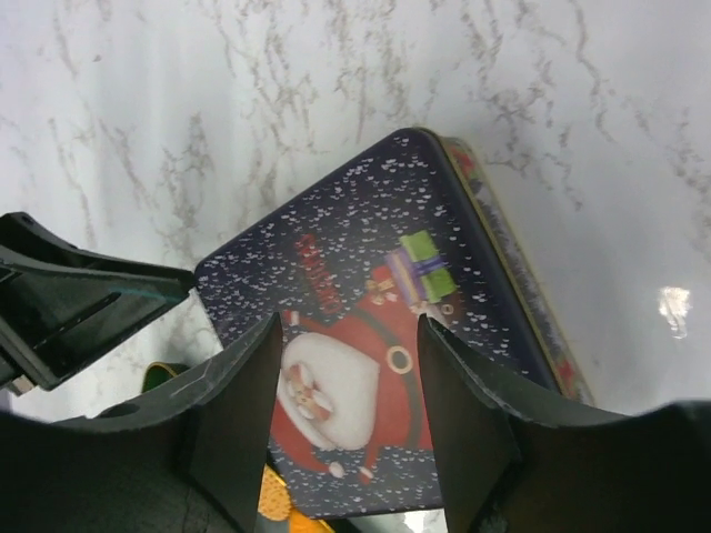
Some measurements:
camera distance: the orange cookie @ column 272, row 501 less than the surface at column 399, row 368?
No

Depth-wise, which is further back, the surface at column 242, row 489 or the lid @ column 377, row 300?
The lid @ column 377, row 300 is further.

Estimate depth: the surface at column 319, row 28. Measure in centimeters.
I'd estimate 27.1 cm.

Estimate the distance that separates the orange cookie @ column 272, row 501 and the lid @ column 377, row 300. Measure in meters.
Roughly 0.230 m.

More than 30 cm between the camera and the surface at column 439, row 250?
No

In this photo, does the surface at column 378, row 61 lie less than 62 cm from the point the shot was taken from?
Yes

